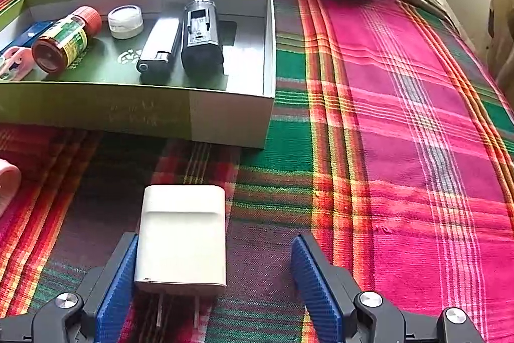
> left or right: which way does the cream plastic block at <182, 228> go to reach the pink clip at <1, 183>?
A) right
B) left
B
> Is the cream plastic block at <182, 228> too wide to go between the gripper's fingers at their full opening of 2 cm?
A) Yes
B) No
A
